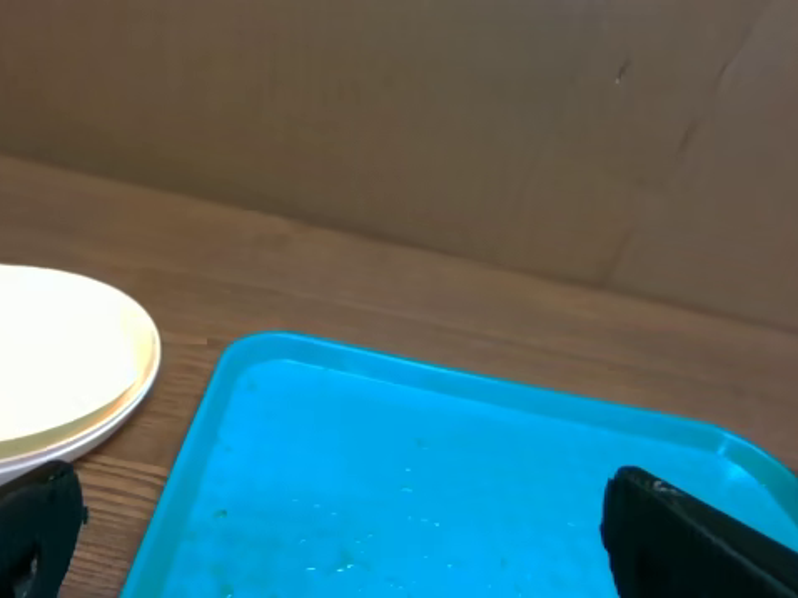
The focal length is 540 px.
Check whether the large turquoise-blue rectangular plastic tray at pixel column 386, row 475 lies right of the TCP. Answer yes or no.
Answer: Yes.
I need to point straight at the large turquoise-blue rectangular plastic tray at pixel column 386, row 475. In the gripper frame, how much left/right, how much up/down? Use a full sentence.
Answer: To center the large turquoise-blue rectangular plastic tray at pixel column 386, row 475 on the tool axis, the gripper moves 0.026 meters right and 0.161 meters down.
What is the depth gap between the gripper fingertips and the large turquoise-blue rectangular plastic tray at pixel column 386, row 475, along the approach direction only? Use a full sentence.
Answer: For the fingertips to be even with the large turquoise-blue rectangular plastic tray at pixel column 386, row 475, the arm must advance 0.170 meters.
